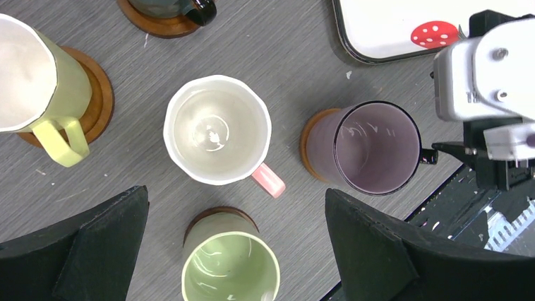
- TCP lateral offset to the pale yellow cup at (17, 86): 21.1 cm to the left
- measured fingertip distance to the pink-handled mug: 19.9 cm
- lateral correction for the coaster at (166, 28): left
- side offset the light green cup at (231, 268): 0.8 cm to the left
